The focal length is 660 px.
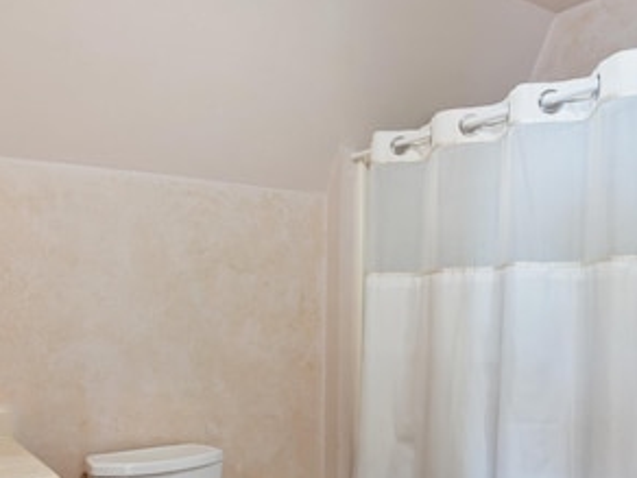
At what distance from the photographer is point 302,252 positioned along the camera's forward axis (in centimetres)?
262

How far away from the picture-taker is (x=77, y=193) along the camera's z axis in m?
2.15

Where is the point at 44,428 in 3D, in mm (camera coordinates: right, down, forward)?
(-877, 608, 2012)

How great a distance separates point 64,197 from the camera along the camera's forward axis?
6.98ft

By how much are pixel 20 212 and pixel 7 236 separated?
86 mm

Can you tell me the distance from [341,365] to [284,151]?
33.3 inches

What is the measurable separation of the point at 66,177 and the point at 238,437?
1.10 meters

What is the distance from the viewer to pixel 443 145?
223 cm

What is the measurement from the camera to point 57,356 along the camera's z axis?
6.77 ft

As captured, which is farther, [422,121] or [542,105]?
[422,121]

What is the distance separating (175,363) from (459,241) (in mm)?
1058

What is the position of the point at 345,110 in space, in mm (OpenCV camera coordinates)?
(97, -465, 2538)

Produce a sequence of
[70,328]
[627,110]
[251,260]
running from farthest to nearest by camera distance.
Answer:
[251,260]
[70,328]
[627,110]

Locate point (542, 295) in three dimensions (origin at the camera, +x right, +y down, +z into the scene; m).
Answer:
(0.63, 0.17, 1.90)

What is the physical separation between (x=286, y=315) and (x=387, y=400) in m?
0.52

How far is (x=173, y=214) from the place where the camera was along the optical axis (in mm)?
2326

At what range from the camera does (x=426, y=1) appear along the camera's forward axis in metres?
2.45

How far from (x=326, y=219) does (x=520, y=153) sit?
902 millimetres

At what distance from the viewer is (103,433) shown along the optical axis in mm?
2111

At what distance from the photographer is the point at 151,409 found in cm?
221

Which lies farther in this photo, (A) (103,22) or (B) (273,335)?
(B) (273,335)

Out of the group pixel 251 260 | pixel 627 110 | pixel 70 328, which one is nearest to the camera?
pixel 627 110

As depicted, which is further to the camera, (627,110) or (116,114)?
(116,114)
